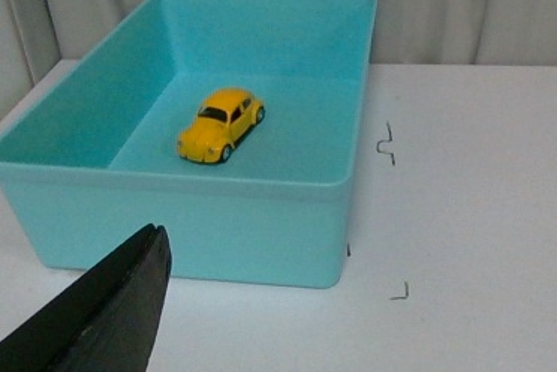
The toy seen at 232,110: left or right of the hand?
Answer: left
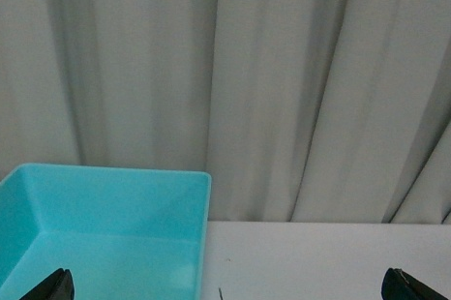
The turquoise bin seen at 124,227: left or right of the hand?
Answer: left
